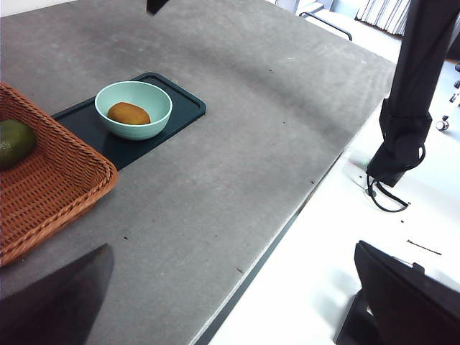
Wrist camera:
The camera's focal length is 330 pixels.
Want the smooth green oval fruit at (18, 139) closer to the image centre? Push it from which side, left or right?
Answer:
Left.
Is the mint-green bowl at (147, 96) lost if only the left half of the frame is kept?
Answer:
No.
